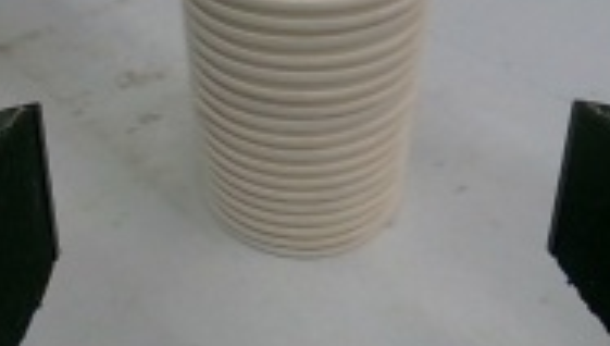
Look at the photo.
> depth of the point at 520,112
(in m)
Approximately 0.297 m.
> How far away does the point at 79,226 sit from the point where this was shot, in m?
0.244 m.
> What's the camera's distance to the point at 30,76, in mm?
I'd estimate 313 mm.
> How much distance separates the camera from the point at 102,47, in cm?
33.2 cm from the camera.
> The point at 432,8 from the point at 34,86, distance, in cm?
Straight line: 19.6 cm.
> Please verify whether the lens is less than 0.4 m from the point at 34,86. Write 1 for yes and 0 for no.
1
